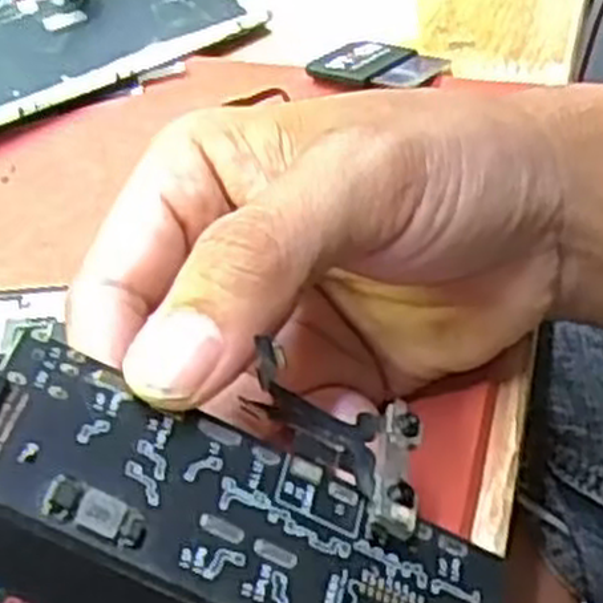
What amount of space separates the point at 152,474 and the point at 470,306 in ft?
0.321

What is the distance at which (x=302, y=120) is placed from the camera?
8.74 inches

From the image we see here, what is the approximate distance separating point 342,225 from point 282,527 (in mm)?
56

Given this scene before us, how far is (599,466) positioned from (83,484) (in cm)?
22.4

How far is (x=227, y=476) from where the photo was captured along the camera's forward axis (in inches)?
7.16

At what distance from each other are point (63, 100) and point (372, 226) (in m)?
0.197

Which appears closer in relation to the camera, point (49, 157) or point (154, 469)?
point (154, 469)

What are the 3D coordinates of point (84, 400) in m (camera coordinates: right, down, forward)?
(-0.037, 0.017, 0.178)

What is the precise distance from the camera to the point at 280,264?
0.607ft

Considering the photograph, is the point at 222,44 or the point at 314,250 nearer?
the point at 314,250

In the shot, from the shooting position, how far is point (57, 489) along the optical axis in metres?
0.165

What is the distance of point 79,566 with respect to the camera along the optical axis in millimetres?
159

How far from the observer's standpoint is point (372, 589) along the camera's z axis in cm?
18.2

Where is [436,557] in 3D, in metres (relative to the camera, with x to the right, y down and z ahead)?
(0.025, 0.047, 0.192)

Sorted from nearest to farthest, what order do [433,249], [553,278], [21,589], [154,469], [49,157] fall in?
[21,589], [154,469], [433,249], [553,278], [49,157]

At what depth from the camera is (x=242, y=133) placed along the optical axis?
222 mm

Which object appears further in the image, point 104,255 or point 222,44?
point 222,44

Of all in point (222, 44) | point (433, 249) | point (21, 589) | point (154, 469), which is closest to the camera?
point (21, 589)

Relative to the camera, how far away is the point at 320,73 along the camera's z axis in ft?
1.162

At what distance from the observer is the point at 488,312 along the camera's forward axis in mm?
244

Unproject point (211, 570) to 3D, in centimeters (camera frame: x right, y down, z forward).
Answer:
(-1.5, 4.4, 17.1)

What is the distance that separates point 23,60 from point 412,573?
0.855ft

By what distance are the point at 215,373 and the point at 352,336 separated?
6.9 cm
